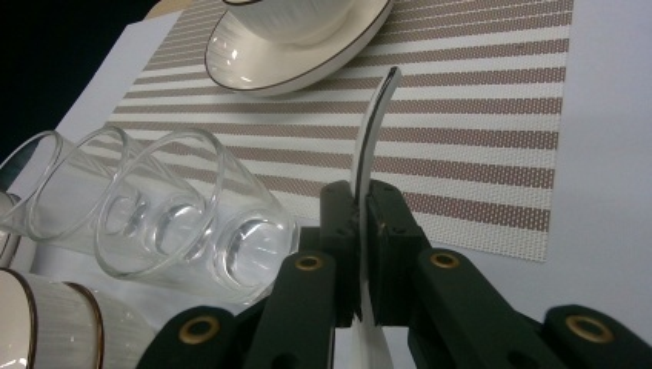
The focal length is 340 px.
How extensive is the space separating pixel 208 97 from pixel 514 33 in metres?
0.27

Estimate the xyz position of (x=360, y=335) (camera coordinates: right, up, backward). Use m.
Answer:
(0.009, -0.040, -0.090)

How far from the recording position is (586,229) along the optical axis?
0.15m

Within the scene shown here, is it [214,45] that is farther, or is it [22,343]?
[214,45]

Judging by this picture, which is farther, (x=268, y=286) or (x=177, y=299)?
(x=177, y=299)

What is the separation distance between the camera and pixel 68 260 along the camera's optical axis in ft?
0.97

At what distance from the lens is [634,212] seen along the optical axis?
0.14 meters

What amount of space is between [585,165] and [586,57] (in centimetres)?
7.0

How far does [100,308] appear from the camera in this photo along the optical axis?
6.29 inches

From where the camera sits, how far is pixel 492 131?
0.19 meters

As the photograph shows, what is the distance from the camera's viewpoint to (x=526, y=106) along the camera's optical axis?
0.19m

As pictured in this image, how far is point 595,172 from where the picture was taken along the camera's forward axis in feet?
0.51

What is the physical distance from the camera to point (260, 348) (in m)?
0.05

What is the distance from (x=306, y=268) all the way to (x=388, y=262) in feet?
0.06

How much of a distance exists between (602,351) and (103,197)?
0.19 m

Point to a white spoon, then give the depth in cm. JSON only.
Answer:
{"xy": [371, 128], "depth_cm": 11.0}

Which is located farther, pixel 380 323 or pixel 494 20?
pixel 494 20

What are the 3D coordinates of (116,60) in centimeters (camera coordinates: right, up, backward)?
(-30.8, 18.3, -48.7)
